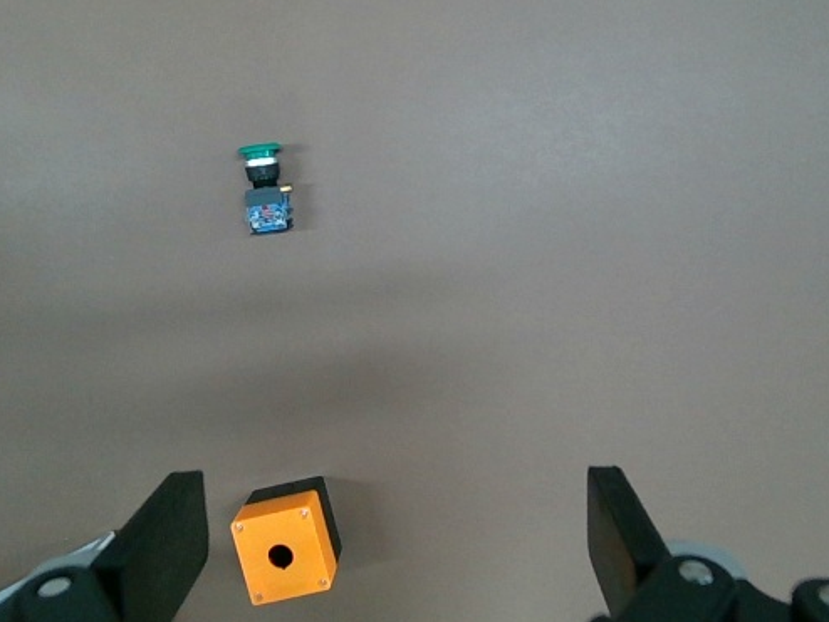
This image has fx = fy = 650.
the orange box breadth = 85 mm
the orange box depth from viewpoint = 562 mm
